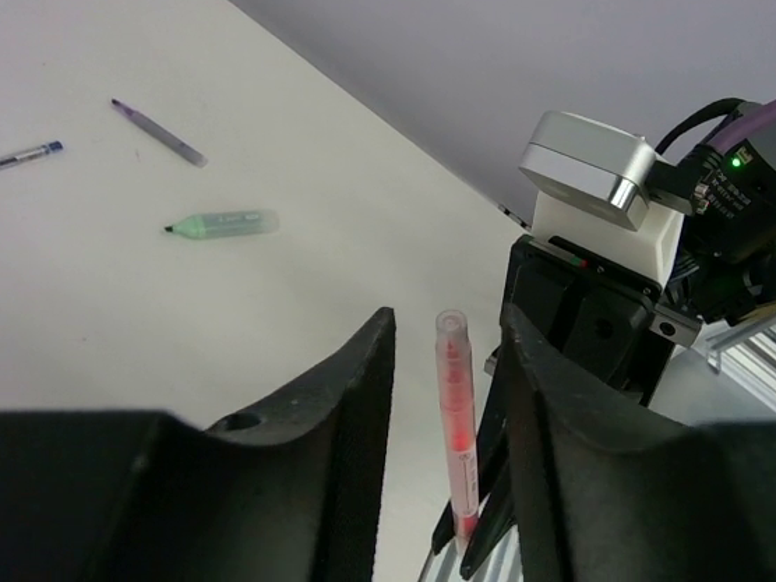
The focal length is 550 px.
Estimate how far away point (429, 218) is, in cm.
67.3
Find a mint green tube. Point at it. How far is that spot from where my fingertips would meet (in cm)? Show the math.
Where the fingertips would meet: at (444, 318), depth ≈ 14.9 cm
Mint green tube: at (221, 225), depth ≈ 50.9 cm
Ahead = object depth − fingertip depth = 50.9 − 14.9 = 36.0 cm
Right of the fingertips ≈ -21.2 cm
Down from the fingertips ≈ -4.1 cm
Distance = √(ahead² + right² + down²) = √(36.0² + (-21.2)² + (-4.1)²) = 42.0 cm
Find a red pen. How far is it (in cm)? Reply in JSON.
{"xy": [462, 411], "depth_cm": 16.1}
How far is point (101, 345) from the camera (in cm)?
40.7
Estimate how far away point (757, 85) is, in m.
0.612
